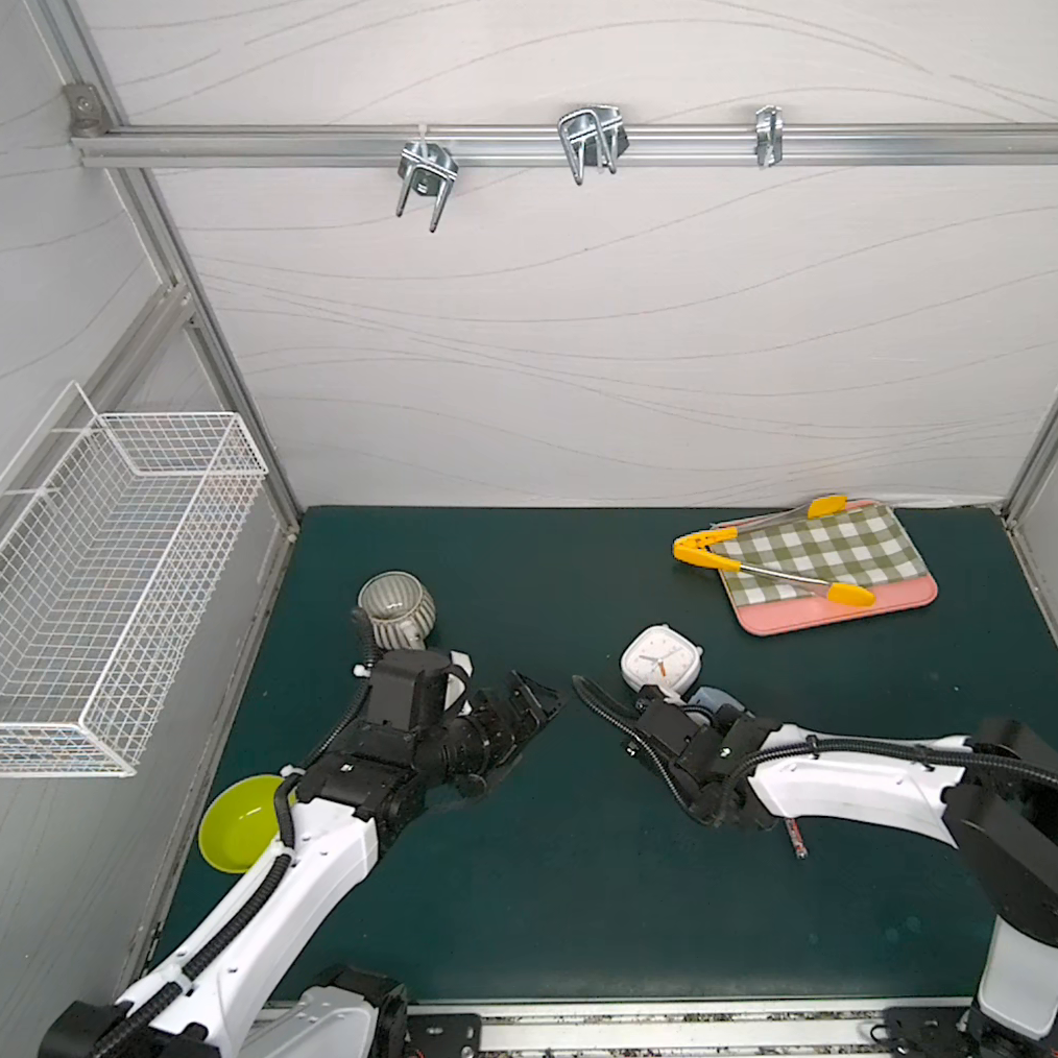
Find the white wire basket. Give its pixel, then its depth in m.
(59, 628), 0.696 m
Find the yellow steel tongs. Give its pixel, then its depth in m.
(696, 548), 1.157 m
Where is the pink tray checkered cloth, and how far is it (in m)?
(795, 571), 1.158 m
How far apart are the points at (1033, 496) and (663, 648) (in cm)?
67.3
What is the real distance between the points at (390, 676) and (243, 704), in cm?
50.7
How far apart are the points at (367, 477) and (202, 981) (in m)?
0.908
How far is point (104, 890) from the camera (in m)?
0.811
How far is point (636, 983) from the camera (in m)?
0.795
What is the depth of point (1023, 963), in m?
0.569
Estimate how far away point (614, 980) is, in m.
0.796
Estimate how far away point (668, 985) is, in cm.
79.4
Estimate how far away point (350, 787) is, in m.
0.584
